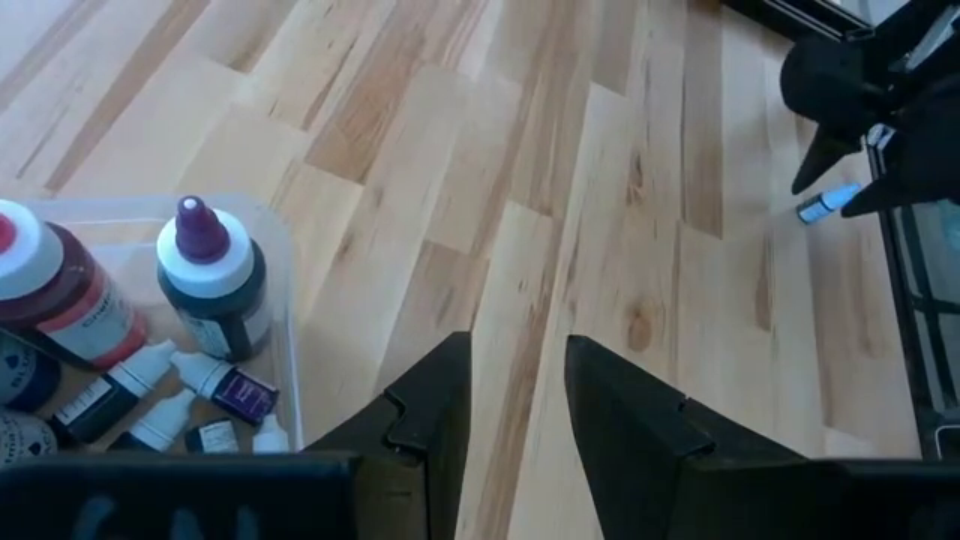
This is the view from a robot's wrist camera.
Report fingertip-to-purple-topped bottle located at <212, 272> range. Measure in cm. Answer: 11.1 cm.
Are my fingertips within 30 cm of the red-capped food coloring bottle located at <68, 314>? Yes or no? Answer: Yes.
